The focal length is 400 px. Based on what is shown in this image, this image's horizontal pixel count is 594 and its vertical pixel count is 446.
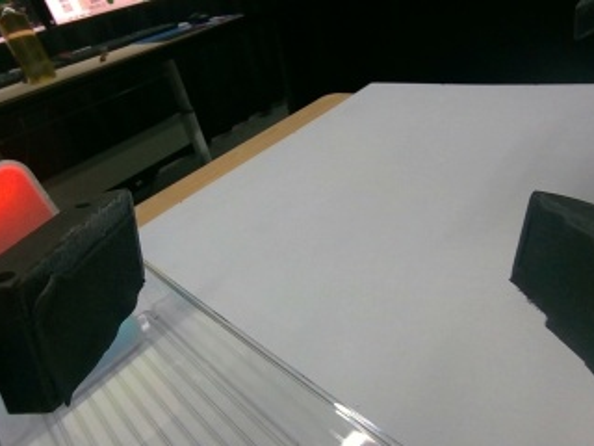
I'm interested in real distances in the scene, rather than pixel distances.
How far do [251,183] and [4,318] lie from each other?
0.412 metres

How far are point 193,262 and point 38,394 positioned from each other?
0.987 ft

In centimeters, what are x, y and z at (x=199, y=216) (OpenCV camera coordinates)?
(-10.4, -0.7, 42.9)

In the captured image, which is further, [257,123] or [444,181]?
[257,123]

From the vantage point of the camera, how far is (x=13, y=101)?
0.914 metres

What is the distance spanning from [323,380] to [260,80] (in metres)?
2.508

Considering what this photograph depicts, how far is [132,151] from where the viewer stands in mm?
1733

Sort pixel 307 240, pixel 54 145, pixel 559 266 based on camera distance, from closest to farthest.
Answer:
pixel 559 266
pixel 307 240
pixel 54 145

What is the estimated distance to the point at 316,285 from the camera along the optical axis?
301mm

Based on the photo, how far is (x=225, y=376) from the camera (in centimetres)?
25.0

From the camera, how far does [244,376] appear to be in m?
0.248

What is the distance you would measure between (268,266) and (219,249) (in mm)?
60

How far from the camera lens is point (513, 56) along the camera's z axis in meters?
0.825

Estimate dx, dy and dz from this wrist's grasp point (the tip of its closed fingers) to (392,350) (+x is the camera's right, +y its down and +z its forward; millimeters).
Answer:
(46, 69, 127)

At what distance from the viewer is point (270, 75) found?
2.566 m

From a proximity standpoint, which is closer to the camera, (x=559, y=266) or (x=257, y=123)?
(x=559, y=266)

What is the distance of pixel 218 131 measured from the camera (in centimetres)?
241.8

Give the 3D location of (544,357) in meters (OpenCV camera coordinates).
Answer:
(0.133, 0.072, 0.214)

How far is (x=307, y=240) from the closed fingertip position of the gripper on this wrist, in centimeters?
23.9

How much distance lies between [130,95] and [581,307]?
206.2 centimetres

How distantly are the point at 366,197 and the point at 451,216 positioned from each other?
3.30 inches

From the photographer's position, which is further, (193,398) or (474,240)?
(474,240)

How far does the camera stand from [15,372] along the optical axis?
62 mm

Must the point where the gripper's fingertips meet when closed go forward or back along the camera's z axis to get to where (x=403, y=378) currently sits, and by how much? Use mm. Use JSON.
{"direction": "forward", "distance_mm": 110}

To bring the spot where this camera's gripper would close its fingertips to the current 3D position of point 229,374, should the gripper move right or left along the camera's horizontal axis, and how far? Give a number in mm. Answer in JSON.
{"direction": "left", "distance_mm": 53}

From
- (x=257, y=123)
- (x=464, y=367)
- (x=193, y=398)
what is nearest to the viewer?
(x=464, y=367)

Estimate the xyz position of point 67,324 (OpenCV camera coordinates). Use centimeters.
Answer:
(-3.9, 1.7, 6.8)
